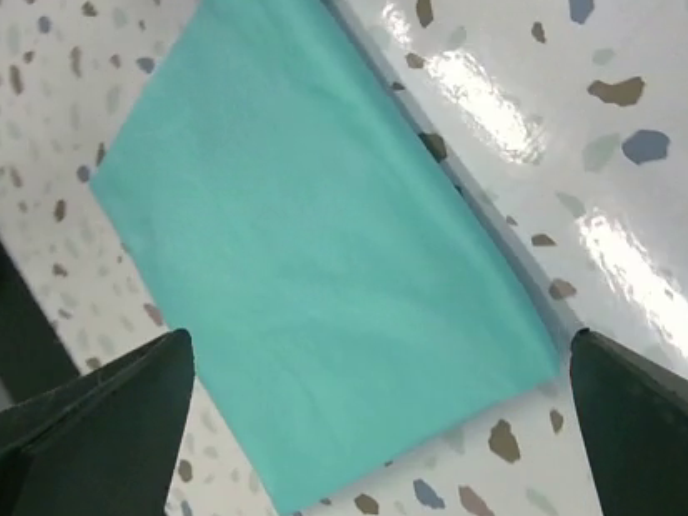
Input: How far from the camera would you say point 94,416 is?
Output: 10.1 centimeters
Input: From this vantage point, how far off is point 375,451?
Output: 31.5 centimeters
Input: how far is point 14,293 from point 640,50 in real life
Output: 50.1 centimeters
Input: Do you think point 14,293 or point 640,50 is closer to the camera?
Output: point 640,50
Input: Estimate how far from the lens point 633,165 is.
Output: 22.7 centimeters
